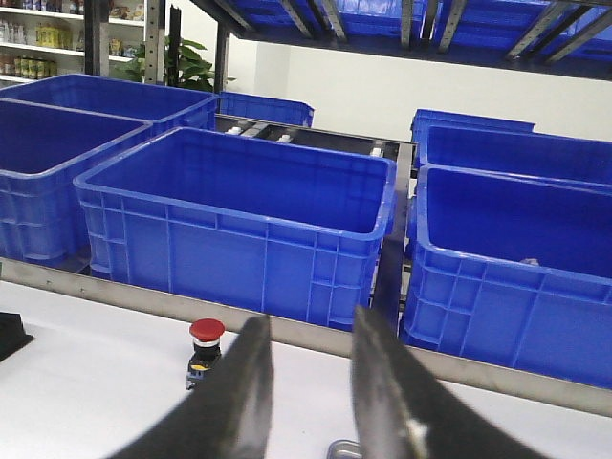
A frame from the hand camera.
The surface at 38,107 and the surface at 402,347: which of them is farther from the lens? surface at 38,107
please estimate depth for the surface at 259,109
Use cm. 222.5
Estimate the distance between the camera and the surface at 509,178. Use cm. 79.2
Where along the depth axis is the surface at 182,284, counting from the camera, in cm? 66.3
